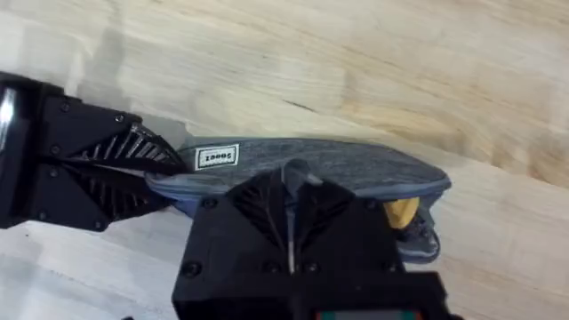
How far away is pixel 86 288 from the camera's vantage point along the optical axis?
1.032 ft

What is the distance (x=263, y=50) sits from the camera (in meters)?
0.31

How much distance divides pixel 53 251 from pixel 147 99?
175 mm

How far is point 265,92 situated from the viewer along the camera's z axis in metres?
0.31

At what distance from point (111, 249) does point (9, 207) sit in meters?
0.13

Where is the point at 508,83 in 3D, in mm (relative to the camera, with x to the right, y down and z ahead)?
(201, -66, 297)

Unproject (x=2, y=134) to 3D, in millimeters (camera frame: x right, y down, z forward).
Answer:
(-176, -13, 199)

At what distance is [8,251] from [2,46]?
20.4 centimetres

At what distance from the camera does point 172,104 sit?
1.031 ft

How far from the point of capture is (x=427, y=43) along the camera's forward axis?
0.30m

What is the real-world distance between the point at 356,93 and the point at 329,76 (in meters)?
0.03

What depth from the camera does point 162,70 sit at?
0.32m

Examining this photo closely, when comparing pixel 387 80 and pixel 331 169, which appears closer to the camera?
pixel 331 169

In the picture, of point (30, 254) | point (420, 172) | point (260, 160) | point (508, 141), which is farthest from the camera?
point (30, 254)

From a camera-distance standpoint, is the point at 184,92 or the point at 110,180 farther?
the point at 184,92

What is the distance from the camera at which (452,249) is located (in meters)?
0.30

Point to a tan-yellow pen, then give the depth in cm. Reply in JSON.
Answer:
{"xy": [401, 212], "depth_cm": 23.7}

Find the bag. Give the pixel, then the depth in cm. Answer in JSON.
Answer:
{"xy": [356, 164], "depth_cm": 22.9}

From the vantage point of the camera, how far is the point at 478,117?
298mm
